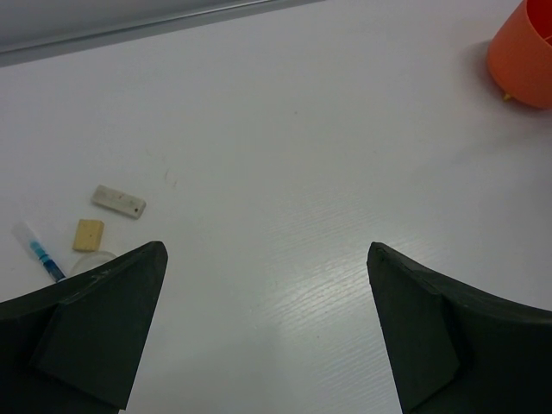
**Planning a pinch grasp on the beige block @ (89, 228): how wide is it?
a: 6 mm
b: 13 mm
c: 25 mm
d: 50 mm**
c

**Along the viewing direction, how far away is the blue pen @ (26, 236)?
a: 165 mm
b: 346 mm**
b

**What depth would a depth sensor at the camera report for the beige block @ (89, 228)?
a: 1079 mm
b: 737 mm
c: 344 mm
d: 504 mm**
c

